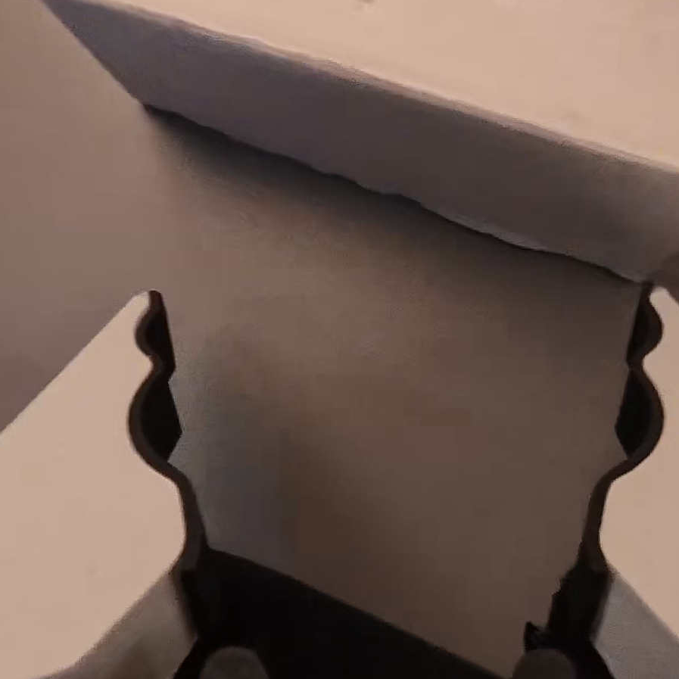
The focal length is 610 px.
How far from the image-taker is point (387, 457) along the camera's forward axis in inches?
6.43

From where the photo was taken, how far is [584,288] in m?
0.159

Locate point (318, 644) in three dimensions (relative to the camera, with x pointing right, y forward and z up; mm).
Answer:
(-4, 155, -76)

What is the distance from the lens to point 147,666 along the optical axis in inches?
2.81

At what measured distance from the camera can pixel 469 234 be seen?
0.165 m

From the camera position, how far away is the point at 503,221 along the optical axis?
0.505ft

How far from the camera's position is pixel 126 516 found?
80mm

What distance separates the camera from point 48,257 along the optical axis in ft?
0.605

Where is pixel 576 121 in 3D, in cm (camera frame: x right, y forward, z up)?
(4.4, 10.8, 4.0)

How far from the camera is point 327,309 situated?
17.0 centimetres

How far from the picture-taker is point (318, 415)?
16.8 centimetres
